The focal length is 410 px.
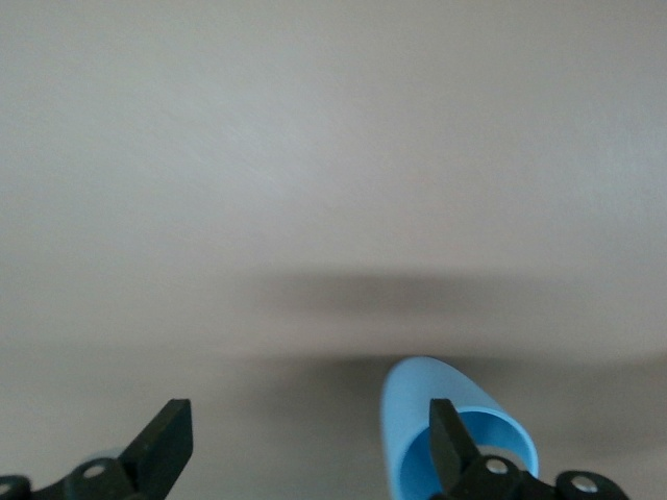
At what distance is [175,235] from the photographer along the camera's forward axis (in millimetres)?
288

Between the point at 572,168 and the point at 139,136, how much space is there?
1.012ft

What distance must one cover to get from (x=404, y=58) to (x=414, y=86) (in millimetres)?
20

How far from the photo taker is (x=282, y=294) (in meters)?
0.30

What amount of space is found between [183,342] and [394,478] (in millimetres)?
178

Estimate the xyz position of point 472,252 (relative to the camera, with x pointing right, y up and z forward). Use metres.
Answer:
(0.100, 0.001, 0.298)

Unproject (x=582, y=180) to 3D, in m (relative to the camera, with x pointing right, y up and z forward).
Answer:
(0.179, 0.054, 0.293)

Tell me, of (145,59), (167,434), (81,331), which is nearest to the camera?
(167,434)

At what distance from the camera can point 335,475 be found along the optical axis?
1.054 ft

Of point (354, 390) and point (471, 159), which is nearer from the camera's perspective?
point (471, 159)

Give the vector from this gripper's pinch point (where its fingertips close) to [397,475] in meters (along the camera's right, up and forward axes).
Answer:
(0.042, -0.052, 0.043)

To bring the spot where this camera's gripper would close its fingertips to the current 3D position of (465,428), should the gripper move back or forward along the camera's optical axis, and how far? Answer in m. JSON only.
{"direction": "back", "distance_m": 0.040}

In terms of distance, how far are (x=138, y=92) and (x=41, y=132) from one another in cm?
7.2

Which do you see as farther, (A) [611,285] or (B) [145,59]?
(A) [611,285]

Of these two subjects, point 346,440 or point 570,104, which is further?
point 346,440

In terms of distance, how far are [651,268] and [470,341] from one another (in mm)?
149

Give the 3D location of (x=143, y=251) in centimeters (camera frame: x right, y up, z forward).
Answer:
(-13.9, 0.2, 28.9)

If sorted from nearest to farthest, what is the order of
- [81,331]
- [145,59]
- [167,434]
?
[167,434] → [145,59] → [81,331]

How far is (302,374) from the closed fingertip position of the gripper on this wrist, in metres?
0.15

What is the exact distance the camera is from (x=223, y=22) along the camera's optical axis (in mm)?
267

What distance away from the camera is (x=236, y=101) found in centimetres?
27.6

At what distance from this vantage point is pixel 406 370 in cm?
28.4

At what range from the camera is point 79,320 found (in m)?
0.29

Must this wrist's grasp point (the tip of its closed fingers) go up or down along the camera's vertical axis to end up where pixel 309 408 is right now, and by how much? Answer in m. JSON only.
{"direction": "down", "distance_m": 0.057}

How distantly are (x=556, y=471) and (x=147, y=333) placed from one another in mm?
342

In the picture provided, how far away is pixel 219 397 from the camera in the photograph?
307 mm

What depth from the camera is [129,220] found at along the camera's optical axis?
28.5 cm
